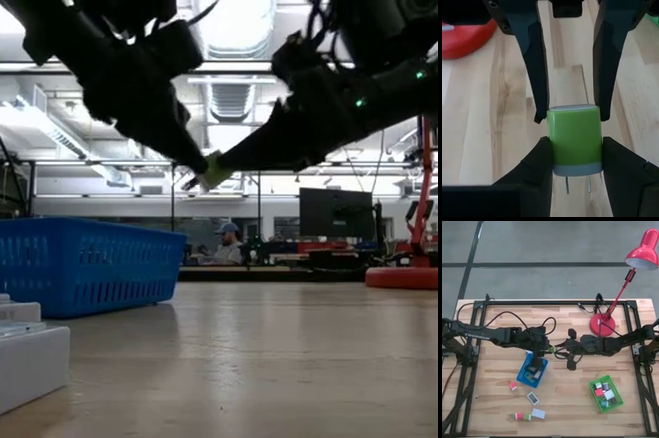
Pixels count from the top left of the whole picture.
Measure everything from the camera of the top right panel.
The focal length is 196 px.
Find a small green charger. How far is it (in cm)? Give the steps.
Position in the image: (574, 136)
Edge pixels: (552, 143), (601, 138)
Apparent size = √((601 − 552)² + (143 − 138)²) = 49 px
Real size ≈ 2.5 cm
Depth = focal length × real size ÷ apparent size = 196 × 2.5 ÷ 49 = 10.0 cm
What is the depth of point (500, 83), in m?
0.302
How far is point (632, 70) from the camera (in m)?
0.279
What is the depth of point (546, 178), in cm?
6.8
